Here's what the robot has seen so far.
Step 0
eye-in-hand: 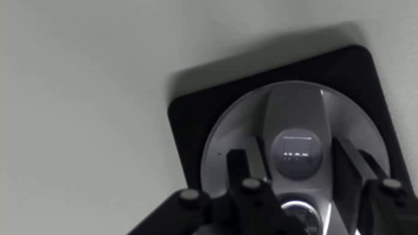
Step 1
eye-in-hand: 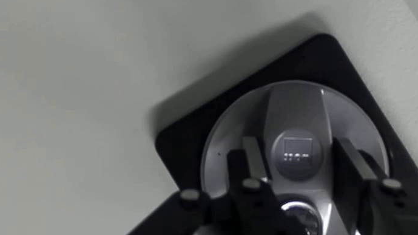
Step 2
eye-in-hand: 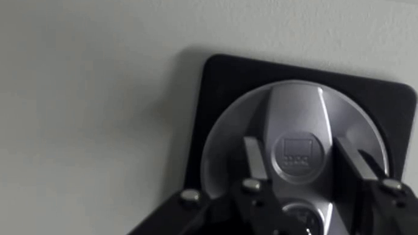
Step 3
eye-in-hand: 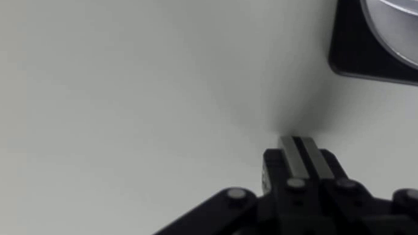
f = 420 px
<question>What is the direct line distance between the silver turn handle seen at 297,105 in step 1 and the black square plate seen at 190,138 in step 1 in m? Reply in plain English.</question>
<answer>Measured in 3D, the distance from the silver turn handle seen at 297,105 in step 1 to the black square plate seen at 190,138 in step 1 is 0.050 meters.</answer>
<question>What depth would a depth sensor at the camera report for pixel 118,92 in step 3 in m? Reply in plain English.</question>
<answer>Judging by eye, pixel 118,92 in step 3 is 0.182 meters from the camera.</answer>
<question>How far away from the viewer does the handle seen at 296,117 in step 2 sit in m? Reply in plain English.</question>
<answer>The camera's distance to the handle seen at 296,117 in step 2 comes out to 0.182 meters.</answer>
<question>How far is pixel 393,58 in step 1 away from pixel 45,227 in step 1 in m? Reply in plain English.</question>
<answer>The segment joining pixel 393,58 in step 1 and pixel 45,227 in step 1 has a length of 0.179 meters.</answer>
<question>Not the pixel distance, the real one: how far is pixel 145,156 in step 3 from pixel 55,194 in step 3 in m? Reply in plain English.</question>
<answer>The actual distance between pixel 145,156 in step 3 and pixel 55,194 in step 3 is close to 0.046 meters.</answer>
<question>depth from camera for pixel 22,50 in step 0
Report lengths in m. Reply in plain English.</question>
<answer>Looking through the camera, pixel 22,50 in step 0 is about 0.196 meters away.</answer>
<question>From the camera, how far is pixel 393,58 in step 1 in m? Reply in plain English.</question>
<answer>In camera coordinates, pixel 393,58 in step 1 has a depth of 0.187 meters.</answer>
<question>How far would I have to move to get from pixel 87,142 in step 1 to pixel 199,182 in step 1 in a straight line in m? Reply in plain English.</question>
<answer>The actual distance between pixel 87,142 in step 1 and pixel 199,182 in step 1 is close to 0.055 meters.</answer>
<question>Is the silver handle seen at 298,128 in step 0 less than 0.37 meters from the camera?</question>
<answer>yep</answer>
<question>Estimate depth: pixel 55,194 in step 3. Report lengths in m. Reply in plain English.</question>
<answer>The camera's distance to pixel 55,194 in step 3 comes out to 0.194 meters.</answer>
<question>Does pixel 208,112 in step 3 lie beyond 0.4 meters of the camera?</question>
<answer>nope</answer>
